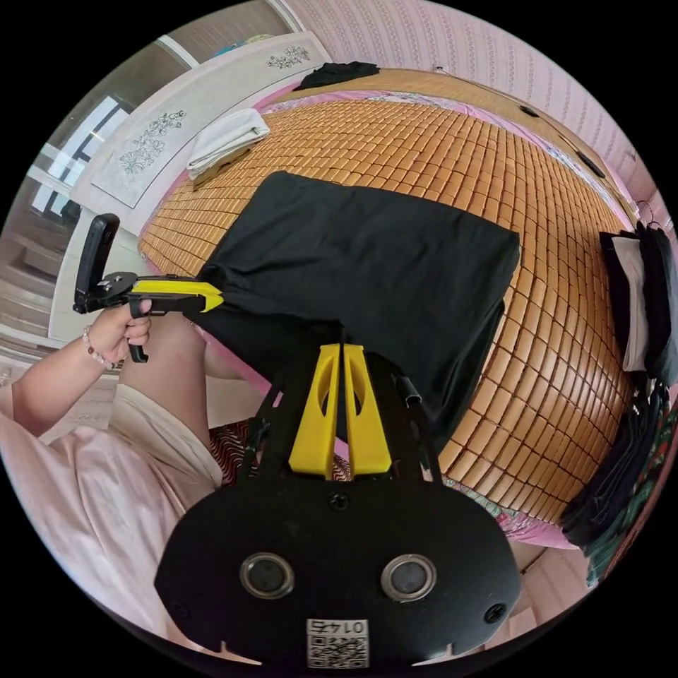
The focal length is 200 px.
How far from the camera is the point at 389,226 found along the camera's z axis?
0.224 m

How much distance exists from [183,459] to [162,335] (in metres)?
0.249

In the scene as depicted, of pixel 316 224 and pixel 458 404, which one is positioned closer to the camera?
pixel 458 404

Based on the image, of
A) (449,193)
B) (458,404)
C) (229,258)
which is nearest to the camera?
(458,404)

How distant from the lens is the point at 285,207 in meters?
0.271

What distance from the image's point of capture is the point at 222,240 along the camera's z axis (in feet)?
0.975

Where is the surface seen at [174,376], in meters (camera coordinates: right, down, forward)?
(-0.308, 0.054, 0.289)

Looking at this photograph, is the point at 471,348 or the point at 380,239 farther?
the point at 380,239

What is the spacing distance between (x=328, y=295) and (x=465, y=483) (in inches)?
10.89

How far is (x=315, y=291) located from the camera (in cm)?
24.1

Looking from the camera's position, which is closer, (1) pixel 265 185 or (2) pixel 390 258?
(2) pixel 390 258

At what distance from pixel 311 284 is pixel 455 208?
0.216 meters

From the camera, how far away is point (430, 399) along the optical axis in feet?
0.610

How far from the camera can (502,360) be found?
0.584 ft

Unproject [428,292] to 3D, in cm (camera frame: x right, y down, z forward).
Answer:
(9.5, -5.9, 19.9)

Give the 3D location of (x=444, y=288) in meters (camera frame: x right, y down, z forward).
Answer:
(0.112, -0.063, 0.193)

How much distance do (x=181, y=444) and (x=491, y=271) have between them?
0.485 metres

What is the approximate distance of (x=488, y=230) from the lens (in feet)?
0.584

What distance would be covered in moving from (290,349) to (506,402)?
0.866ft

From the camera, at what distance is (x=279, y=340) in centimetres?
24.9

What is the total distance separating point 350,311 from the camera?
0.736ft

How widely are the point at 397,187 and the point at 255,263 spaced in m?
0.253

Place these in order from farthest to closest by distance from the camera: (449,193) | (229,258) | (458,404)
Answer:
(229,258)
(449,193)
(458,404)
